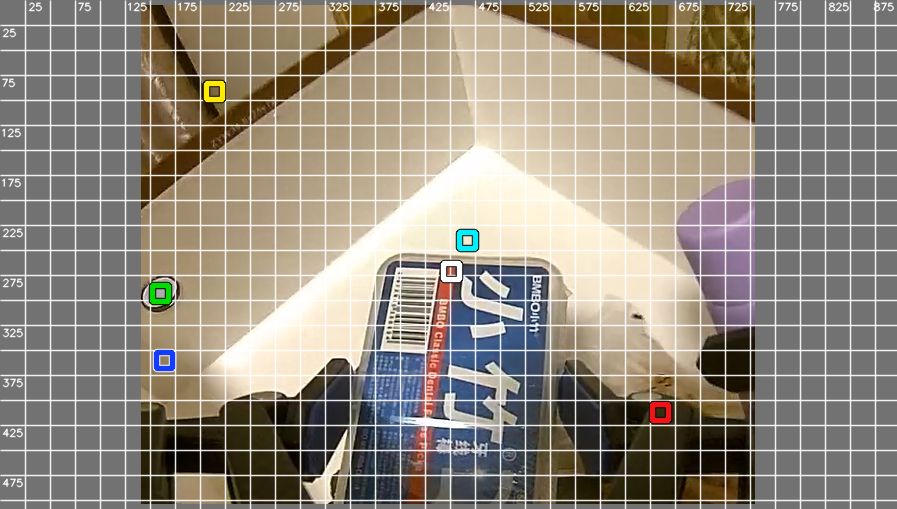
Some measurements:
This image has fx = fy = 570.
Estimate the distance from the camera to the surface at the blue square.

Approx. 25.6 centimetres

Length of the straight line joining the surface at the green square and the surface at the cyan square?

Approx. 16.0 centimetres

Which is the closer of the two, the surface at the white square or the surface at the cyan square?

The surface at the white square

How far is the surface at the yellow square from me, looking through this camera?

Approx. 108.7 centimetres

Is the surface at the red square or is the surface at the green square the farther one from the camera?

The surface at the green square

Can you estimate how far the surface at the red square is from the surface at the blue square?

Approx. 24.5 centimetres

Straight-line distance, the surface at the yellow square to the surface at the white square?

Approx. 110.7 centimetres

